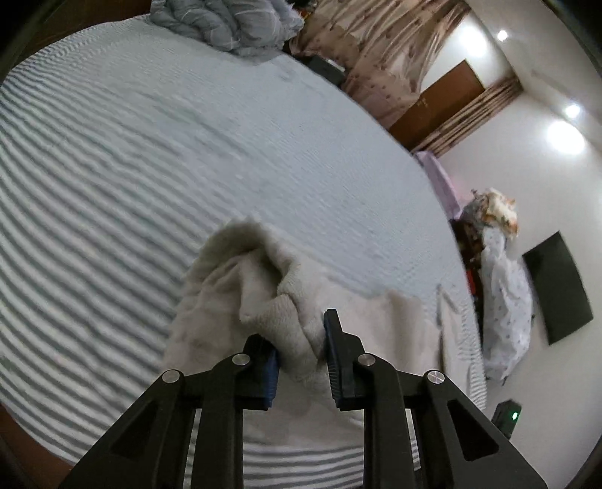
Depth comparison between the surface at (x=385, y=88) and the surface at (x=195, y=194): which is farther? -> the surface at (x=385, y=88)
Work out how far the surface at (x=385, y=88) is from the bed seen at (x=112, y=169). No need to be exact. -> 347 cm
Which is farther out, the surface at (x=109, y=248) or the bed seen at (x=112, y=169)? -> the bed seen at (x=112, y=169)
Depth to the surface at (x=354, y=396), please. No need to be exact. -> 6 cm
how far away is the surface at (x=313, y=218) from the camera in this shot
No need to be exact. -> 35 cm
